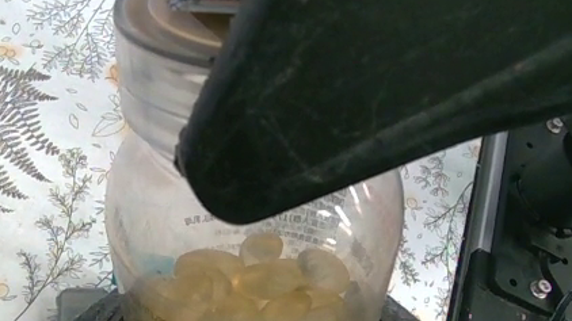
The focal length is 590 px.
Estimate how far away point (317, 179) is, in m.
0.062
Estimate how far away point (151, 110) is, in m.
0.073
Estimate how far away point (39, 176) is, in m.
0.368
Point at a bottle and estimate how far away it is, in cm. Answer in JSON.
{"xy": [252, 300], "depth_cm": 8.3}
